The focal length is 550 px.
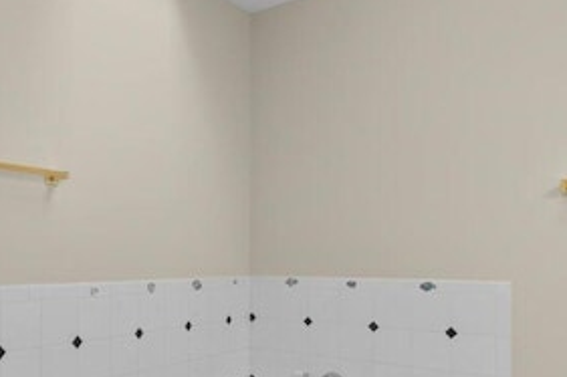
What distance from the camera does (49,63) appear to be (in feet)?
5.86

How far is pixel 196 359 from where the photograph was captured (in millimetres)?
2281

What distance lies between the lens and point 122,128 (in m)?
2.06

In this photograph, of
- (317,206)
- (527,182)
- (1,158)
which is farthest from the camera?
(317,206)

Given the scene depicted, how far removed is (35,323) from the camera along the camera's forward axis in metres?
1.60

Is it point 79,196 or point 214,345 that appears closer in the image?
point 79,196

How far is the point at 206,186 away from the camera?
2.49 metres

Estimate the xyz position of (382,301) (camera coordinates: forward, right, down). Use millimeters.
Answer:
(2352, 388, 478)

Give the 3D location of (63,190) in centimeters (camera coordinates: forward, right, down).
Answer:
(179, -75, 1)

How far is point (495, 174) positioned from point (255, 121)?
43.9 inches

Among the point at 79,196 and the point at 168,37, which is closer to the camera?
the point at 79,196

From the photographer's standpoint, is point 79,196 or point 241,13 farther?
point 241,13

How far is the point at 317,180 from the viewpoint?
2.58m

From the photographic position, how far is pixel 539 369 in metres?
2.06

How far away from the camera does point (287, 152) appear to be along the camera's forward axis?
8.80 ft

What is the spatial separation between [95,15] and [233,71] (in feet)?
2.78

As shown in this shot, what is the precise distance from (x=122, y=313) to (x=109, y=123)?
70 centimetres

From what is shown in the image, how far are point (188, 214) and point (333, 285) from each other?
71 centimetres

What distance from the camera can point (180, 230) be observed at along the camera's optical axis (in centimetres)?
230

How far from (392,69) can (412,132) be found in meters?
0.28

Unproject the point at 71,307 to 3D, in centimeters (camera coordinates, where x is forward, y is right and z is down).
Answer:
(173, -71, 40)

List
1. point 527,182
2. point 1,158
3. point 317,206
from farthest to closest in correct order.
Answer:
1. point 317,206
2. point 527,182
3. point 1,158

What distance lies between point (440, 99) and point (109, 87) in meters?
1.27
